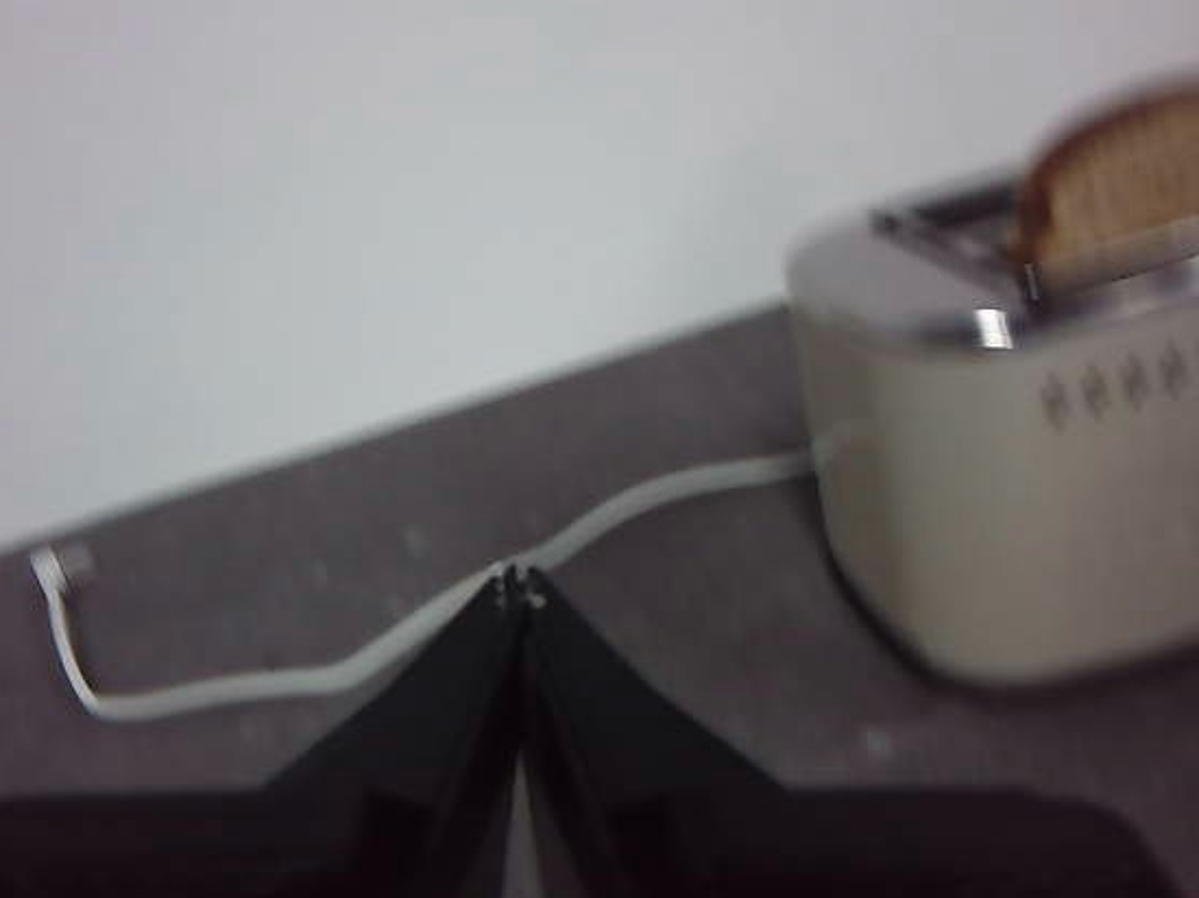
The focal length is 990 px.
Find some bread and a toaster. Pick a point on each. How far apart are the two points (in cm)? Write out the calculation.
Bread: at (1108, 199), depth ~ 33.5 cm
Toaster: at (1008, 432), depth ~ 33.8 cm
Gap across the image ~ 8.5 cm
Depth gap = 33.8 - 33.5 = 0.3 cm
Straight-line distance = sqrt(gap across the image**2 + depth gap**2) = sqrt(8.5**2 + 0.3**2) = 8.5 cm
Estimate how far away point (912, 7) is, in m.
0.79
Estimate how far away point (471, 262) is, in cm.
79.2
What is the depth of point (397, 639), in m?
0.56
